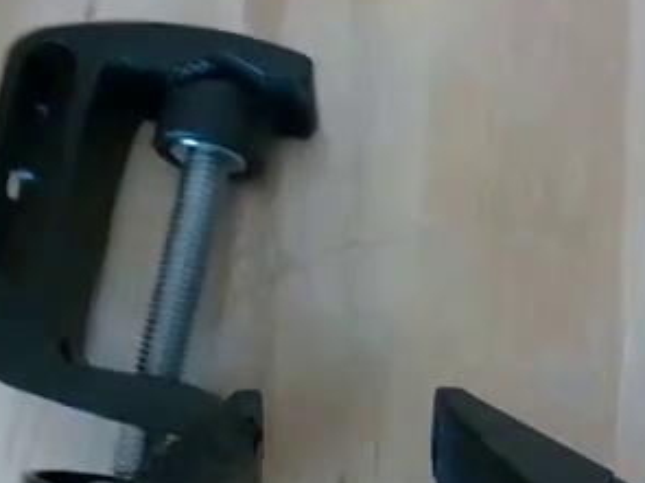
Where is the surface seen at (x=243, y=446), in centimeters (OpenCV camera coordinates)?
(-0.9, 2.4, 8.2)

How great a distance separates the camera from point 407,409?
0.491 feet

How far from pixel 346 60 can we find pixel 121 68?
5.1 centimetres

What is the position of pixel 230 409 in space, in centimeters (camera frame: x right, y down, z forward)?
(-1.3, 2.3, 9.4)

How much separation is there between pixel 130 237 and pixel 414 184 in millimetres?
65

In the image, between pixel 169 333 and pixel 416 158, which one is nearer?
pixel 169 333

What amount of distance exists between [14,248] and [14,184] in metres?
0.014

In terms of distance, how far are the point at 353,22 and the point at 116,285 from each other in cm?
8.0

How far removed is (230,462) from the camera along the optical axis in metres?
0.077

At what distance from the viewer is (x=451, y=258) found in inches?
6.12

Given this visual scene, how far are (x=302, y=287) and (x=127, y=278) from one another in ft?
0.129

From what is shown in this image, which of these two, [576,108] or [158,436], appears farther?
[576,108]

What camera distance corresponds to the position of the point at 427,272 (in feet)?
0.509

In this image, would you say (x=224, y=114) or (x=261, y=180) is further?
(x=261, y=180)

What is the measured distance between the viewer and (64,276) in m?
0.138

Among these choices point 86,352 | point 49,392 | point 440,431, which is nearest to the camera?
point 440,431

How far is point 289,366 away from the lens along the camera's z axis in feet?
0.500

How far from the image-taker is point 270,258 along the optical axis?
15.7 cm

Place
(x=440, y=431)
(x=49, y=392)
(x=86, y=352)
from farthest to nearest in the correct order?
(x=86, y=352), (x=49, y=392), (x=440, y=431)

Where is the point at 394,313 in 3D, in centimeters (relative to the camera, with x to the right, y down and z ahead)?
(1.5, 1.6, 15.4)

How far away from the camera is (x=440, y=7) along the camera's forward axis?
167mm

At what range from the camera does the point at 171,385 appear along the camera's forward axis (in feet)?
0.415

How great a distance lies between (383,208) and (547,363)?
0.158ft
